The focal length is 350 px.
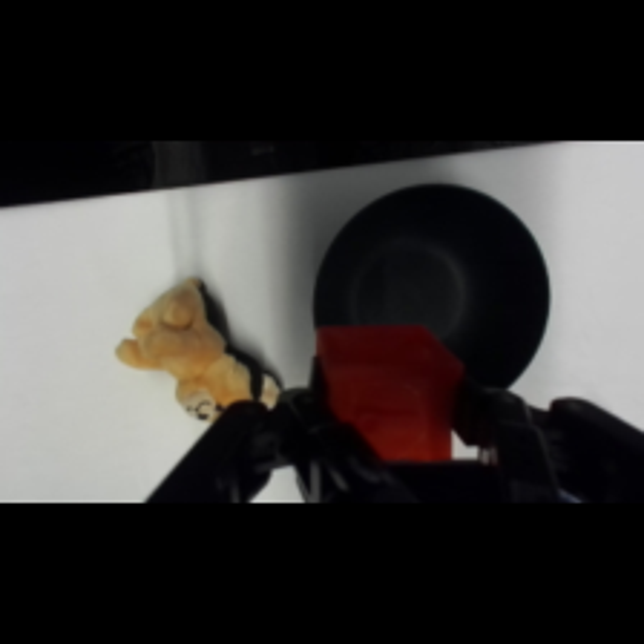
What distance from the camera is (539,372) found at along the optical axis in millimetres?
327

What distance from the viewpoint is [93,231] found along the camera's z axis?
0.32 m

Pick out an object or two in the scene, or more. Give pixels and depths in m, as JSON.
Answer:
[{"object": "red cube", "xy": [389, 392], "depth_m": 0.131}, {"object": "black bowl", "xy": [432, 280], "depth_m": 0.314}, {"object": "tan toy", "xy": [185, 349], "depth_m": 0.265}]

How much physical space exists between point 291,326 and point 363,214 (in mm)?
125

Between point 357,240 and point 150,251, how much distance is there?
19.0cm

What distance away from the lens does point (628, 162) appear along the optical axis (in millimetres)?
300

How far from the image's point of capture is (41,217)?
12.48 inches

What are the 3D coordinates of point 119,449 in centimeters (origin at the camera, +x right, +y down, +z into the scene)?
(-20.3, 12.3, 34.6)

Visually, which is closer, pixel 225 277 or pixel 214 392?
pixel 214 392

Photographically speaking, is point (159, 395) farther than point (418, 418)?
Yes

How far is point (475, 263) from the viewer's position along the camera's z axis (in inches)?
11.75

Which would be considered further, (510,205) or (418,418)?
(510,205)

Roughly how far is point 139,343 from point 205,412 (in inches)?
2.86

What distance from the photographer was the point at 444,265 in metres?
0.31

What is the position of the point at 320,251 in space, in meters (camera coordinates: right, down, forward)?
(-0.002, -0.068, 0.315)

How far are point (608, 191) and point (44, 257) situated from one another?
510mm

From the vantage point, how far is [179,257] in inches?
12.55

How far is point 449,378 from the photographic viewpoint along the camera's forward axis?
0.440 feet
